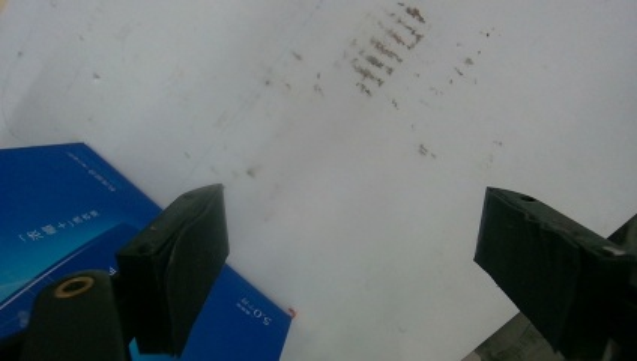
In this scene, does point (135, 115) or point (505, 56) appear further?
point (135, 115)

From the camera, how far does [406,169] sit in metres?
0.269

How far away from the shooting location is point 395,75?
0.255m

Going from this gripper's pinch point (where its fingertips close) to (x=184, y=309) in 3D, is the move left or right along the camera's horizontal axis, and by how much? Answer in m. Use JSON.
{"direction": "left", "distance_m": 0.040}

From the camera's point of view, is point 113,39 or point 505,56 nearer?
point 505,56

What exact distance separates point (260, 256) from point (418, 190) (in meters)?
0.150

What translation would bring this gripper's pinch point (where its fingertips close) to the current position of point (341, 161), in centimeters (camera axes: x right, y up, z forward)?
(1.0, 2.3, 15.8)

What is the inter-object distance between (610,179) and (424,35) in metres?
0.187

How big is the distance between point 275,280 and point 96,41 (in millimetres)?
255

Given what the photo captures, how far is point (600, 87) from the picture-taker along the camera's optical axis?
245 mm

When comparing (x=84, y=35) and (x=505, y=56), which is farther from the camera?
(x=84, y=35)

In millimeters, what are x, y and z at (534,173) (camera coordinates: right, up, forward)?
(173, 6, 261)

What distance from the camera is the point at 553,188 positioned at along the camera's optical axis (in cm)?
26.2

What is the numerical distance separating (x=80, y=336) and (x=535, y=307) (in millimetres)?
92

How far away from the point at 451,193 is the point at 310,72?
15.1 centimetres

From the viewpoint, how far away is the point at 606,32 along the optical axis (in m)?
0.237

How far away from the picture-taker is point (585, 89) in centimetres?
24.6

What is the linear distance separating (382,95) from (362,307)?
0.187 metres

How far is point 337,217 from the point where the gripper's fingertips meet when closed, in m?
0.170

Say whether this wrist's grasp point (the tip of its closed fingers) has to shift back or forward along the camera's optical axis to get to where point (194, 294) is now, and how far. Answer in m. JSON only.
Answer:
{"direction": "back", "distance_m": 0.035}

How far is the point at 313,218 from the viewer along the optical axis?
284mm

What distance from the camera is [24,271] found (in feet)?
0.554

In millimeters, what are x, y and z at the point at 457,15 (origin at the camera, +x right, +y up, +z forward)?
(104, 124, 243)

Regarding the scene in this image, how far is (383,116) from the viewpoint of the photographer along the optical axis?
262 mm

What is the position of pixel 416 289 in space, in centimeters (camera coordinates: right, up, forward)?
(8.7, -9.6, 28.8)
